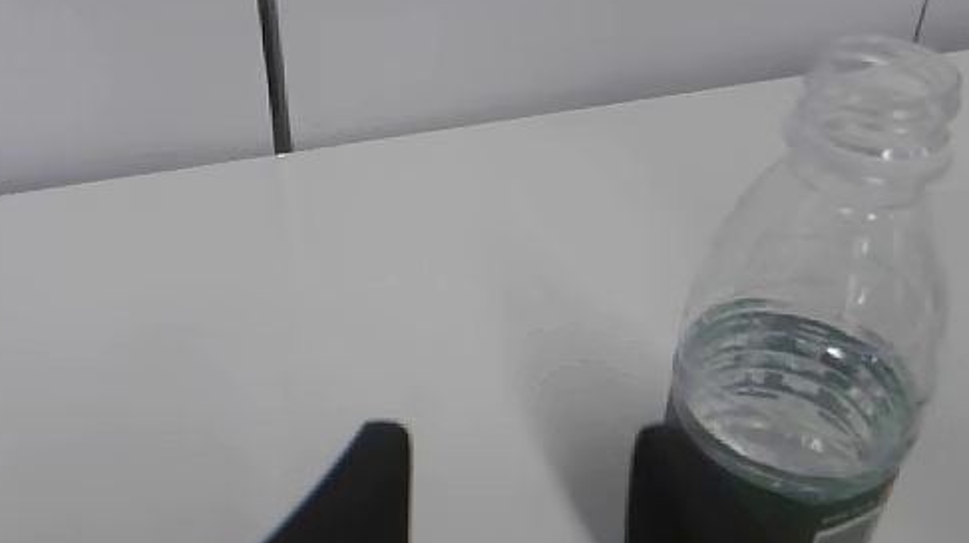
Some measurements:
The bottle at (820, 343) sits 5 inches from the gripper's fingertips.
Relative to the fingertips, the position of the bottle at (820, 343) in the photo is higher.
